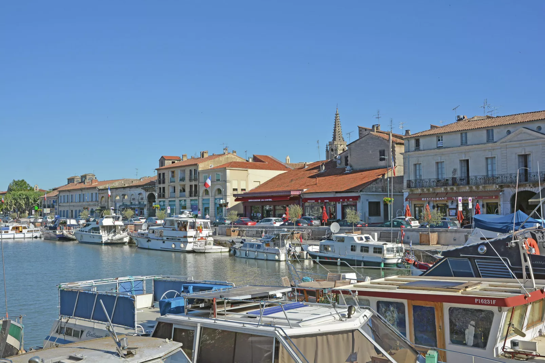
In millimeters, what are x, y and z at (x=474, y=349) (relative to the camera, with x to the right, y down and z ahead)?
(3571, 2961, 9312)

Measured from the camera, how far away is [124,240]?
59000 millimetres

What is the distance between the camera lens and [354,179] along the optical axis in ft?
182

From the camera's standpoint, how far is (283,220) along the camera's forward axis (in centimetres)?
5522

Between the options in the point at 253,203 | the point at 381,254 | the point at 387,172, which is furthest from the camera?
the point at 253,203

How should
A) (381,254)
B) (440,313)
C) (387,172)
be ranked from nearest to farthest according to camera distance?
(440,313)
(381,254)
(387,172)

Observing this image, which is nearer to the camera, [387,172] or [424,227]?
[424,227]

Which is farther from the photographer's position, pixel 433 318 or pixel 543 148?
pixel 543 148

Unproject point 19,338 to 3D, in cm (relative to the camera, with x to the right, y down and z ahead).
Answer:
(-604, 375, 1259)

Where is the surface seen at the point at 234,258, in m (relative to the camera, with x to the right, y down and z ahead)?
(-3.06, 6.13, 42.25)

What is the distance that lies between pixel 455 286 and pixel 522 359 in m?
1.79

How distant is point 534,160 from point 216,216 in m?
39.6

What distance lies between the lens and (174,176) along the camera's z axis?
78.4m

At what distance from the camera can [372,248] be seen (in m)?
33.8

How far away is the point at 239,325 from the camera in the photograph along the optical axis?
730 cm

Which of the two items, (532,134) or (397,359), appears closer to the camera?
(397,359)

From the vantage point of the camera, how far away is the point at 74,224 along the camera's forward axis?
238ft

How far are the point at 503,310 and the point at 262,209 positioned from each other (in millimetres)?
55037

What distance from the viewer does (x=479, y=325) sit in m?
9.42

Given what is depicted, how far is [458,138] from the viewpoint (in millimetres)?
45750

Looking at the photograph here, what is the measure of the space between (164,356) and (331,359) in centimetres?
215

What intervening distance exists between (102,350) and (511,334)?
6979mm

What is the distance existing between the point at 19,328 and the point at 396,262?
24568 mm
